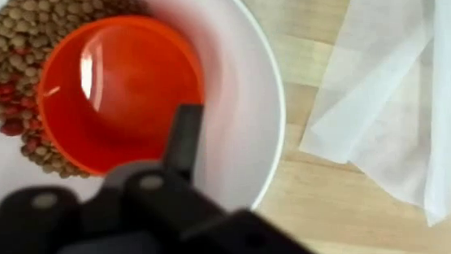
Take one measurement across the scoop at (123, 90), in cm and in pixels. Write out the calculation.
True size ≈ 7.9 cm
Edge pixels: (38, 115), (201, 68)
Size in the image = sqrt((201 - 38)^2 + (115 - 68)^2) = 170 px
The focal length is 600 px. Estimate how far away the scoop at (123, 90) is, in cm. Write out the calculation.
Depth = focal length * true size / size in the image = 600 * 7.9 / 170 = 27.9 cm
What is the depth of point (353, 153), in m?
0.36
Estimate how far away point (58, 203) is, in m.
0.11
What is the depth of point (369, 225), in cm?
38.8
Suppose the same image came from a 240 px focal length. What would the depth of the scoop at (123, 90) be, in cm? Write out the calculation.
Depth = focal length * true size / size in the image = 240 * 7.9 / 170 = 11.2 cm
